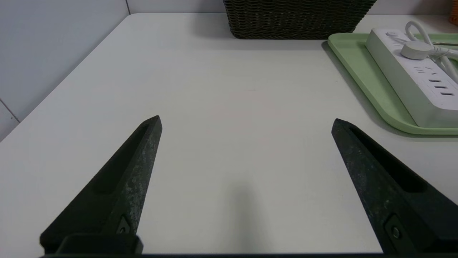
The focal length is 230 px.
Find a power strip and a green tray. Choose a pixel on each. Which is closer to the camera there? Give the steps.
Power strip: pixel (425, 88), depth ≈ 26.2 cm
Green tray: pixel (347, 44), depth ≈ 42.3 cm
Compare the depths: 26.2 < 42.3
Answer: power strip
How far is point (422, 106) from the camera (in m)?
0.257
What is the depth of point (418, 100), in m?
0.265
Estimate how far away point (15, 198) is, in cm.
19.4
